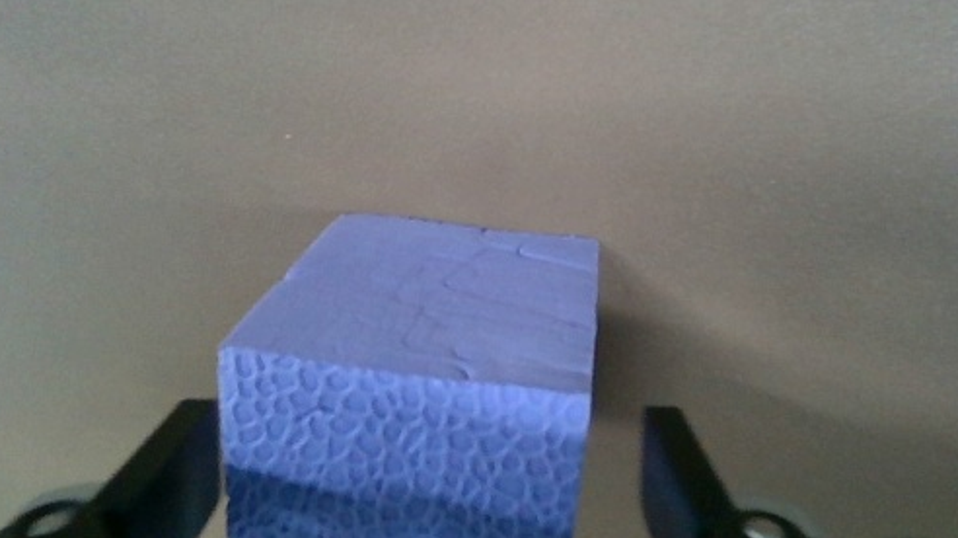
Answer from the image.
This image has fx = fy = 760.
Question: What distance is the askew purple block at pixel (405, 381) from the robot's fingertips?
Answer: about 0.058m

